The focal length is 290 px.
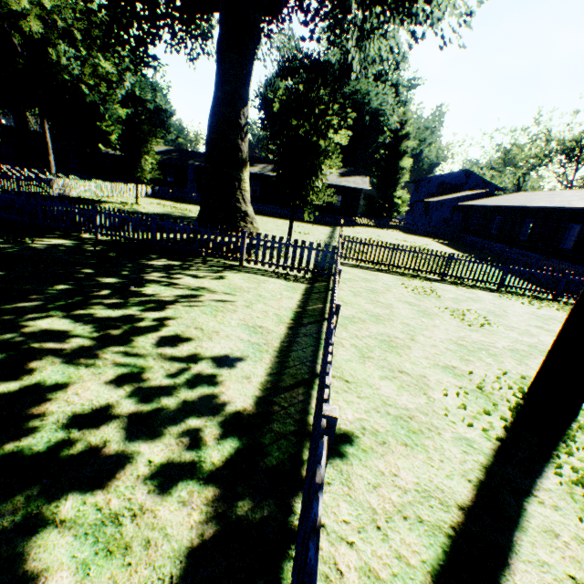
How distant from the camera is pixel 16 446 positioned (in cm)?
296

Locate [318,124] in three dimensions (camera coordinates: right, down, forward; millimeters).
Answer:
(1213, -7813, 13625)

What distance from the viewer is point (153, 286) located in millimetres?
7680

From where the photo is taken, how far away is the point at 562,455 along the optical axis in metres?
3.94

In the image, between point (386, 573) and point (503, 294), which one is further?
point (503, 294)

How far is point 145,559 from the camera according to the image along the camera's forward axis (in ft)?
7.36

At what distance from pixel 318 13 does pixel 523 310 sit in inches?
895

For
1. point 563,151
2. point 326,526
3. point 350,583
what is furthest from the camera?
point 563,151

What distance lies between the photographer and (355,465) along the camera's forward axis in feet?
10.9

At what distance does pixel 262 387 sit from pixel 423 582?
2694 mm

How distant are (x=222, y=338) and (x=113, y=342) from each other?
1.81 metres

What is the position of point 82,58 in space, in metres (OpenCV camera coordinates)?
(-23.02, -25.62, 32.09)

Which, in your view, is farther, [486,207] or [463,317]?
[486,207]

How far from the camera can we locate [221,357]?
197 inches

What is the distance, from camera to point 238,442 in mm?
3396

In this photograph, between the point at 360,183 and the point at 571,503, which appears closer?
the point at 571,503

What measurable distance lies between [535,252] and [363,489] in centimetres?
2694

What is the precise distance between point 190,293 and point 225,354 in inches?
121

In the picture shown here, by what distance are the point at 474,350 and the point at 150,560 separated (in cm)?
699

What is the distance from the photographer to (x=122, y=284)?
749 centimetres

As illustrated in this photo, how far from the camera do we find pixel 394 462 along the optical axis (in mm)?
3445

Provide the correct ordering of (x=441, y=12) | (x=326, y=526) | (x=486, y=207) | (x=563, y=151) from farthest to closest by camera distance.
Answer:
(x=563, y=151), (x=486, y=207), (x=441, y=12), (x=326, y=526)

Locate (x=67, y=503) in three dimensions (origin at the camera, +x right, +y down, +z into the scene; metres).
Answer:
(-1.94, 1.83, 2.54)
